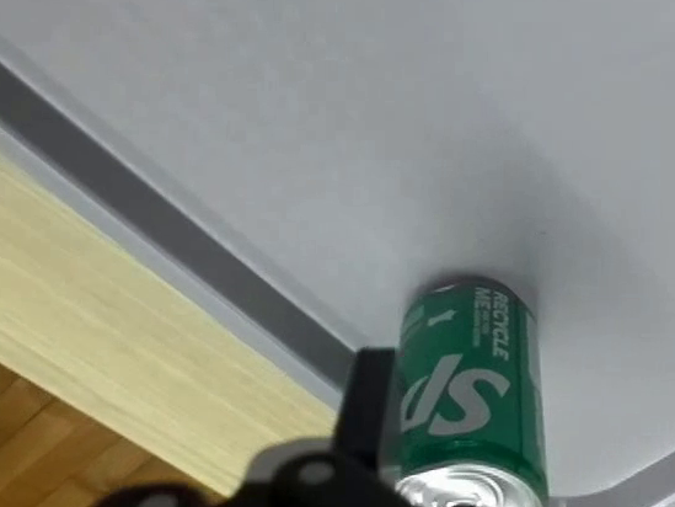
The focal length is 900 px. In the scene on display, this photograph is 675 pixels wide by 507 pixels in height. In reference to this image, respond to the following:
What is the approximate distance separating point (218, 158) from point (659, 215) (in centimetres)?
17.2

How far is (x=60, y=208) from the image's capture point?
38.1cm

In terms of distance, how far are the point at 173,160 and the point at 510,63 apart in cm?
13.5

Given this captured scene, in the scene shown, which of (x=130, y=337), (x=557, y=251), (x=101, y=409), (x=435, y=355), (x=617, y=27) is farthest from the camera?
(x=101, y=409)

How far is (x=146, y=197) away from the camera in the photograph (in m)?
0.367

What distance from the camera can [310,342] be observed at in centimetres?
38.7

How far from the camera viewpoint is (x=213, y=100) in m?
0.343

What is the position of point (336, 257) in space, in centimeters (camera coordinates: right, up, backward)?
(0.0, -0.2, -37.1)

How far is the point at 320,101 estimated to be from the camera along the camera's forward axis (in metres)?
0.335

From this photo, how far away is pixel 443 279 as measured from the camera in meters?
0.367

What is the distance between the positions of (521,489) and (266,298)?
0.146 meters

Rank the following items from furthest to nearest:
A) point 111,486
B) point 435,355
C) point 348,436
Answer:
1. point 111,486
2. point 435,355
3. point 348,436

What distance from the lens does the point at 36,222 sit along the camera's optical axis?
1.269 ft

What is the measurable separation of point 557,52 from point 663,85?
0.040 meters

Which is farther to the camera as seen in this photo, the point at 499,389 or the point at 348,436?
the point at 499,389

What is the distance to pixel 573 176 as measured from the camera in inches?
13.12

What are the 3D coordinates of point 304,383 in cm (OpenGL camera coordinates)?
(-1.3, -5.6, -38.9)

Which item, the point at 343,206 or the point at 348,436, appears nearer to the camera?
the point at 348,436

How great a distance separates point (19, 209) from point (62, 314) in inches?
2.04

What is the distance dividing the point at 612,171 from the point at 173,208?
0.567 feet

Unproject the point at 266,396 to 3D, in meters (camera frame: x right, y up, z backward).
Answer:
(-0.032, -0.066, -0.419)

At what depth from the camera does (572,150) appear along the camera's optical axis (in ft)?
1.076

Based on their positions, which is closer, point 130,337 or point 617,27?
point 617,27
